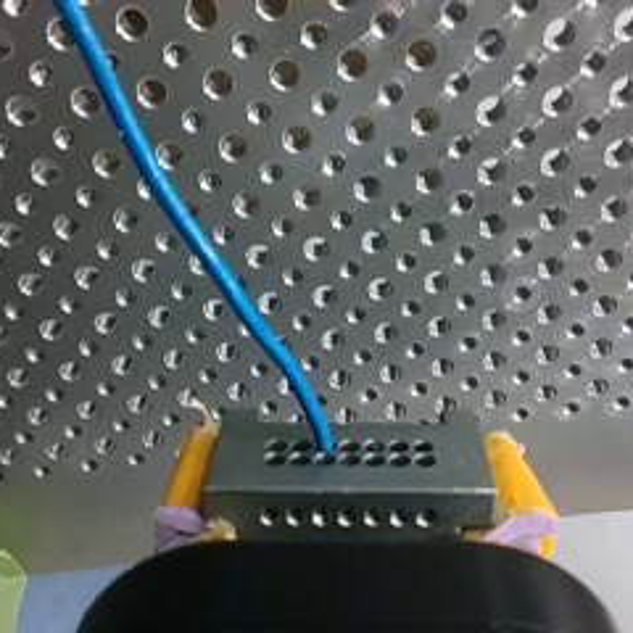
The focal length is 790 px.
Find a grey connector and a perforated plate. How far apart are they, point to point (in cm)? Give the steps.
Grey connector: at (346, 465), depth ~ 11.0 cm
Perforated plate: at (594, 238), depth ~ 27.2 cm
Offset in the image plane ~ 10.0 cm
Depth offset = 27.2 - 11.0 = 16.2 cm
Straight-line distance = sqrt(offset in the image plane**2 + depth offset**2) = sqrt(10.0**2 + 16.2**2) = 19.0 cm
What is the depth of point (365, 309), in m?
0.288
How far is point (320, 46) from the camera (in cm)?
23.0
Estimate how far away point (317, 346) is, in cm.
29.8
